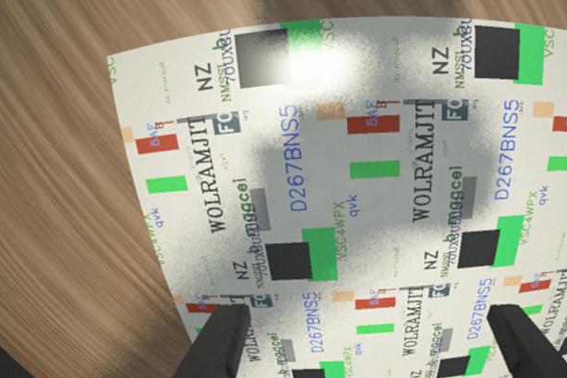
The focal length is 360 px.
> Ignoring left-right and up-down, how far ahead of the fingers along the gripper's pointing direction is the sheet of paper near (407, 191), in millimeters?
65 millimeters.
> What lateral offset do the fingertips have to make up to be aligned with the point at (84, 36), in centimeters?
11.1 centimeters left.
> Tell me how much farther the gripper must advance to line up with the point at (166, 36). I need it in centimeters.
6.4 centimeters.
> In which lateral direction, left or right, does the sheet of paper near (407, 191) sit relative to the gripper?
Right.
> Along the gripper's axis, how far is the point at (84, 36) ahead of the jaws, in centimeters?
6.4 centimeters.
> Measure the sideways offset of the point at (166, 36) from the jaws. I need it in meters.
0.072 meters left.
